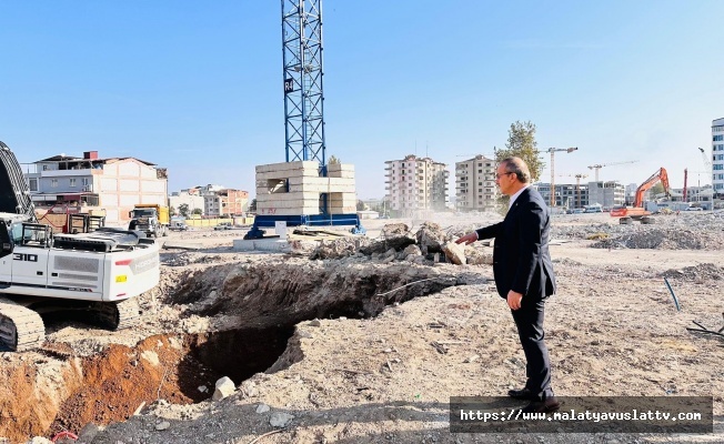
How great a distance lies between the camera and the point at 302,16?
2323cm

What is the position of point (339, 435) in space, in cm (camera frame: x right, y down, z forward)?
(-16, 148, 321)

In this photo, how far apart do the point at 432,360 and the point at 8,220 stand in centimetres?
679

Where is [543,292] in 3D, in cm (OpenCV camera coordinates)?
(124, 48, 316)

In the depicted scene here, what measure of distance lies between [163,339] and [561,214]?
55.9 metres

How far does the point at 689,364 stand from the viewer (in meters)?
4.24

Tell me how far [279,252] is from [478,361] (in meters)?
12.9

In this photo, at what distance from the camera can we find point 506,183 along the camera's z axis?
337 cm

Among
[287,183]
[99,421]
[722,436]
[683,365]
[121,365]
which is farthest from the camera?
[287,183]

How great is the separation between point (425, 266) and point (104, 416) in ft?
20.9

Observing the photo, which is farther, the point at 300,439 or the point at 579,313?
the point at 579,313

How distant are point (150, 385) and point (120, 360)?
28.4 inches

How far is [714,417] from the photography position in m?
3.22

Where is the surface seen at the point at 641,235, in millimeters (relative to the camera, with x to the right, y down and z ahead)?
(10641, 529, 17625)

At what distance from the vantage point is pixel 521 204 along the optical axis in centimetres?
317

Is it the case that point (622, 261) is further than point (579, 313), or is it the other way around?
point (622, 261)

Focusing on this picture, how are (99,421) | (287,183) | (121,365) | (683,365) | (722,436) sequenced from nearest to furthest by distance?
(722,436) → (683,365) → (99,421) → (121,365) → (287,183)

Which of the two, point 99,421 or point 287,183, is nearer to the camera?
point 99,421

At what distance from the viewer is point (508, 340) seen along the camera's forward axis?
5180 millimetres

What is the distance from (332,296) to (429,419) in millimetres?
6958

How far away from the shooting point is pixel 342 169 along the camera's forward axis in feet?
68.7

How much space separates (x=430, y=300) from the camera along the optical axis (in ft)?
24.8

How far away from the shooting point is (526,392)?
138 inches
